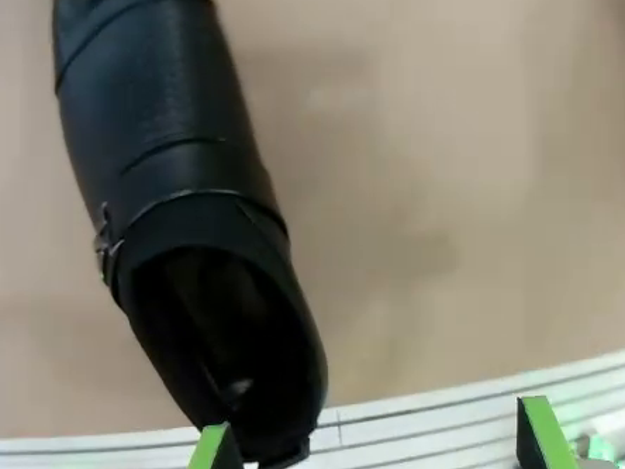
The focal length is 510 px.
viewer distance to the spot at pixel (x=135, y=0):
20.2 cm
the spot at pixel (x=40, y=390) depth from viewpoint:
27.6 cm
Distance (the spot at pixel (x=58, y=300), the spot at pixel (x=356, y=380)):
18.3 cm
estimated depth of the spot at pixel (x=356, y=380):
29.9 cm
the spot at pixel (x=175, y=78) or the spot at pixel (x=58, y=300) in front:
The spot at pixel (x=175, y=78)
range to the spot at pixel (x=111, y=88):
19.8 cm
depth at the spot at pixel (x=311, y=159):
26.5 cm
